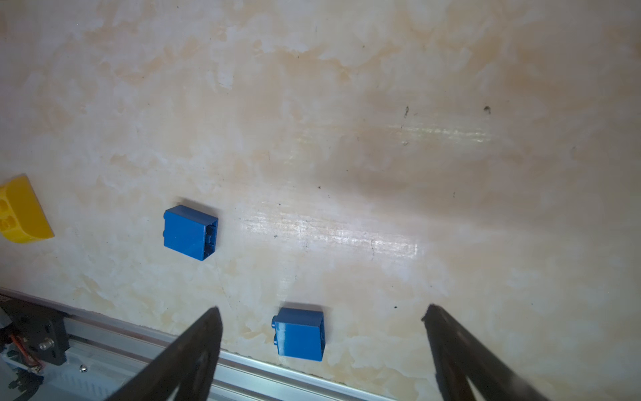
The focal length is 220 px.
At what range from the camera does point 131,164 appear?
0.653 ft

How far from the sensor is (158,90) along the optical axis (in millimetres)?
177

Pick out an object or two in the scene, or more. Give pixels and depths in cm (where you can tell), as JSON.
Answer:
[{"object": "yellow wedge", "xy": [20, 215]}, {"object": "metal rail", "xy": [242, 367], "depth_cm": 22.6}]

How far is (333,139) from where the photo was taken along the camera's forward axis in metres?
0.157

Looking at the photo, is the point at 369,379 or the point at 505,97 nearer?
the point at 505,97

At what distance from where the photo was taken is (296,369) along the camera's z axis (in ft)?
0.690

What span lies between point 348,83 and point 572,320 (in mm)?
210

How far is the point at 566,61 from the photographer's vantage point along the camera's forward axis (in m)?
0.121

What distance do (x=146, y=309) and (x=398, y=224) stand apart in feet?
0.881

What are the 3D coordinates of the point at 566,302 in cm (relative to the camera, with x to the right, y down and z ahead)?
(16.0, 6.8, 14.8)

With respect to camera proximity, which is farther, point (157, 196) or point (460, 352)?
point (157, 196)

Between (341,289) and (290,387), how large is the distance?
0.119m

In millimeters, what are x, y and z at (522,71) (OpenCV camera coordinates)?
(112, -63, 126)

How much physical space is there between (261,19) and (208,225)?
14.6 centimetres

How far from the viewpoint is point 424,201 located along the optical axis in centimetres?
15.3

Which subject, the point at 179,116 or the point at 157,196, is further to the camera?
the point at 157,196

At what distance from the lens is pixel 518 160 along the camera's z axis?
0.447ft

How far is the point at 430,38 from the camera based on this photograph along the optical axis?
5.21 inches
